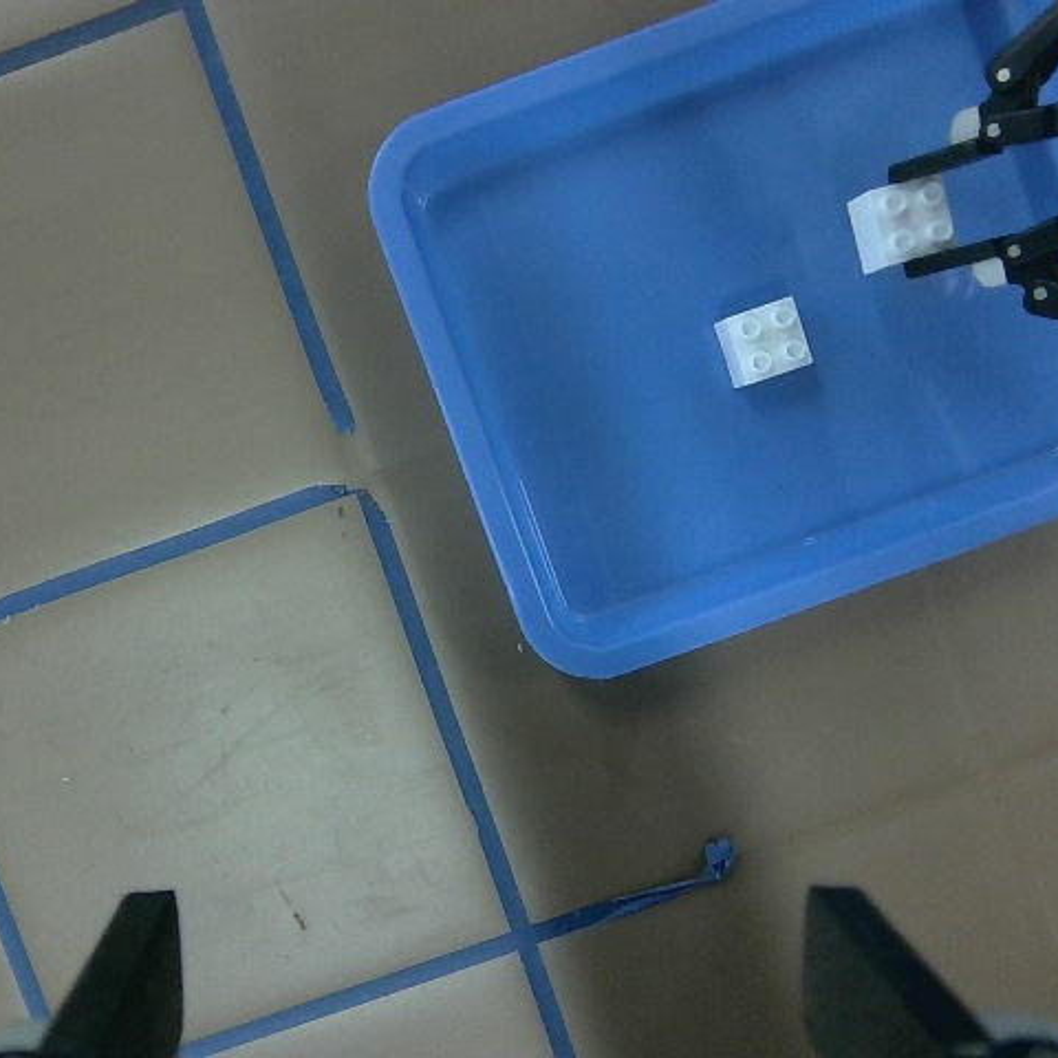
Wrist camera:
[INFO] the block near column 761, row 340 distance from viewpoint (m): 0.465
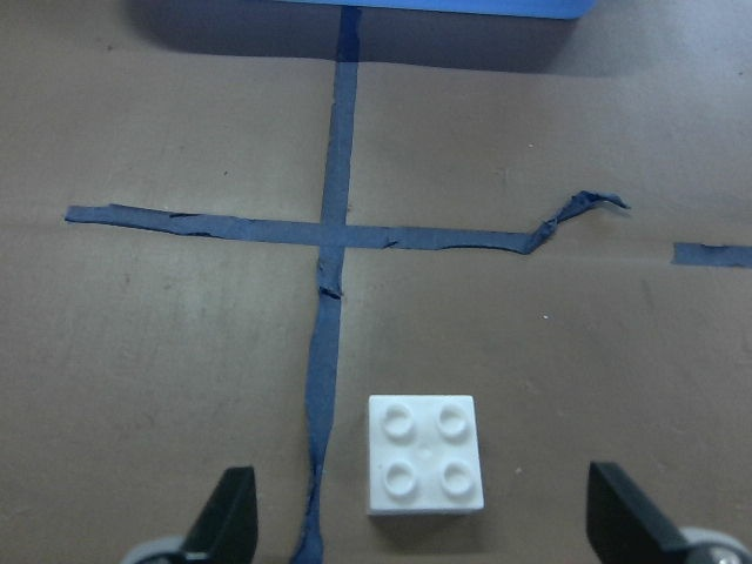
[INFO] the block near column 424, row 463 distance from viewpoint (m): 0.158
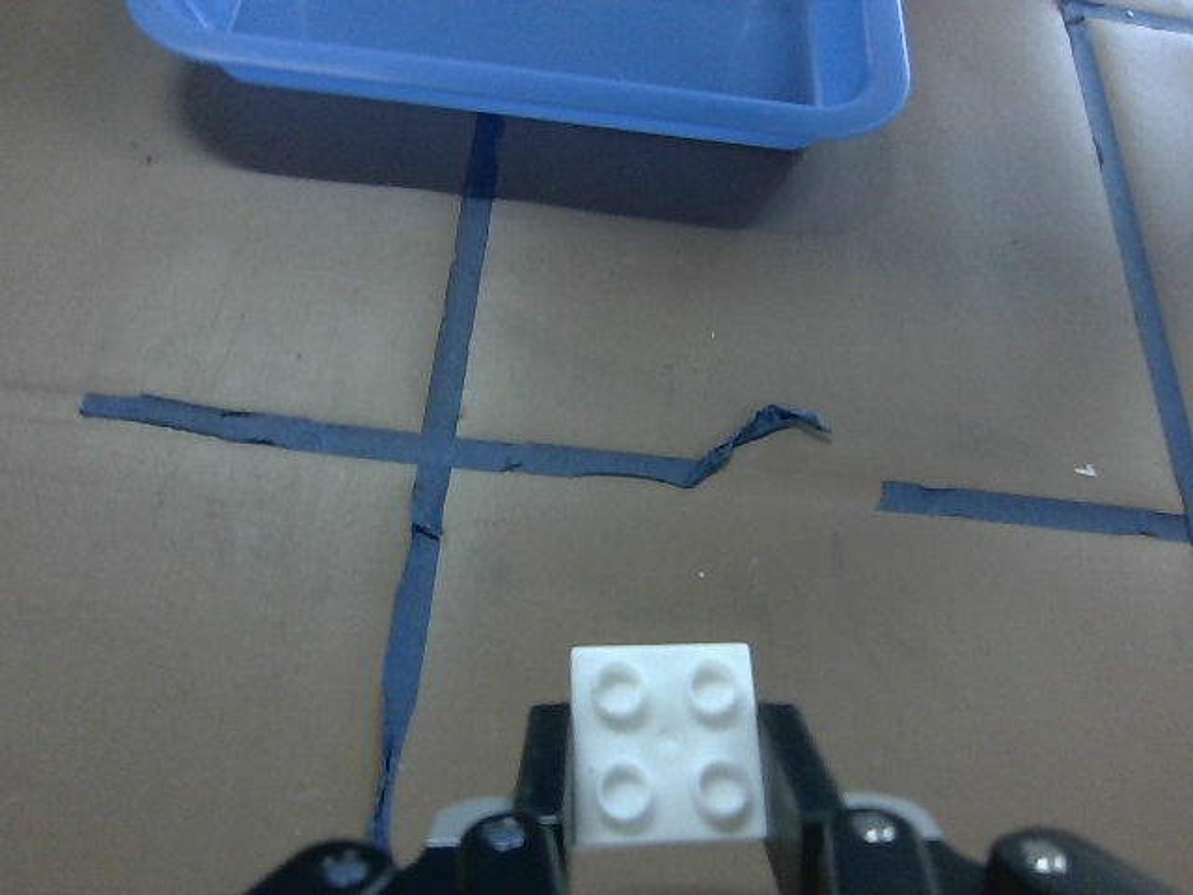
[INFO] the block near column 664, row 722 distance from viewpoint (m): 0.150
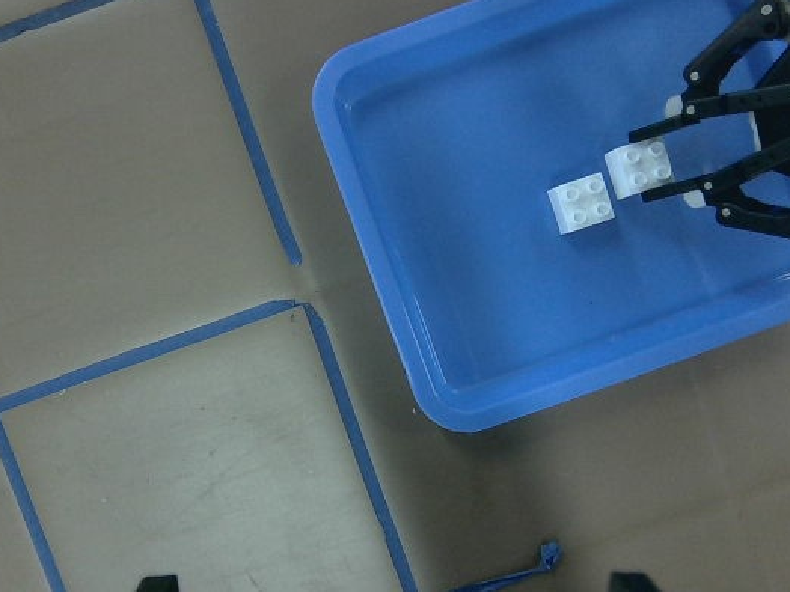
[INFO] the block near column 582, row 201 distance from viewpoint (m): 0.466
